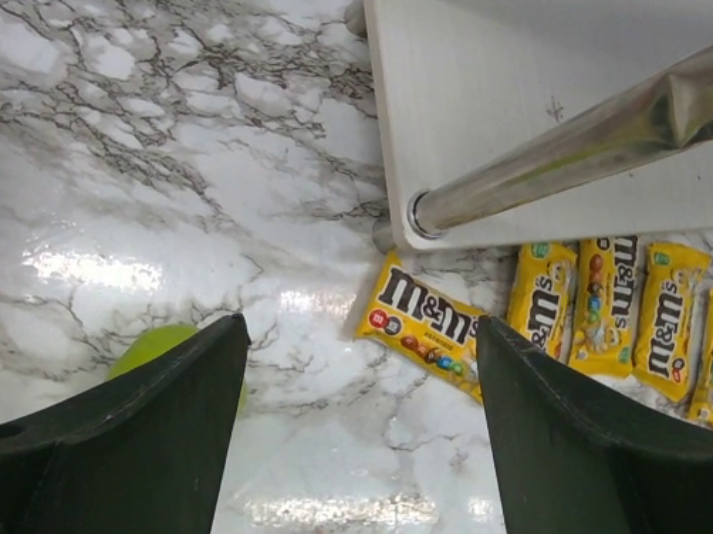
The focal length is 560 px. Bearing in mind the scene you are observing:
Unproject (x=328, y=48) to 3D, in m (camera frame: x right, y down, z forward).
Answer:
(-0.019, -0.155, 0.394)

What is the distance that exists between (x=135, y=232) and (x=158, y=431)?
0.865 ft

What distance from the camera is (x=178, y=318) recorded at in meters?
0.34

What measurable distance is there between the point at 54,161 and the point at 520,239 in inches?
11.19

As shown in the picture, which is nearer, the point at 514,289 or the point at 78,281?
the point at 78,281

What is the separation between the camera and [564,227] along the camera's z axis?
37.0cm

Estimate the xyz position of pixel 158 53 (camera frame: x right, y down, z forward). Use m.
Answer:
(-0.124, -0.134, 0.352)

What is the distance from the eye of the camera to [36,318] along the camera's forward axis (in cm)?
31.2

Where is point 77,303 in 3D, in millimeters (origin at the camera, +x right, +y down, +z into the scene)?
(-157, 20, 320)

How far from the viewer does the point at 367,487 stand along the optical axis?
36.8 cm

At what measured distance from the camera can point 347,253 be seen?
1.252 feet

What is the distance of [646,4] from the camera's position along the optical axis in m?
0.43

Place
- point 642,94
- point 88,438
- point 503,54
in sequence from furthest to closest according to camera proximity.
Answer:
point 503,54, point 642,94, point 88,438

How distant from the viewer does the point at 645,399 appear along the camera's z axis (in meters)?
0.46

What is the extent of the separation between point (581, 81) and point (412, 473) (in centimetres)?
30.3

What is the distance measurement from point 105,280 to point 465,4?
28.5 centimetres

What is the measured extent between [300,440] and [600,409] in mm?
296

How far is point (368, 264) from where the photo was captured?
0.39 meters

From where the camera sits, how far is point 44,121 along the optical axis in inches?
12.79

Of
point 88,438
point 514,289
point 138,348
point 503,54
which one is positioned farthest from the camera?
point 514,289

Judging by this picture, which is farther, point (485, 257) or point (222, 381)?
point (485, 257)

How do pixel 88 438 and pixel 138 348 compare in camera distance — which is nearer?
pixel 88 438

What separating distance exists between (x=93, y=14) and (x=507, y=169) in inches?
10.61
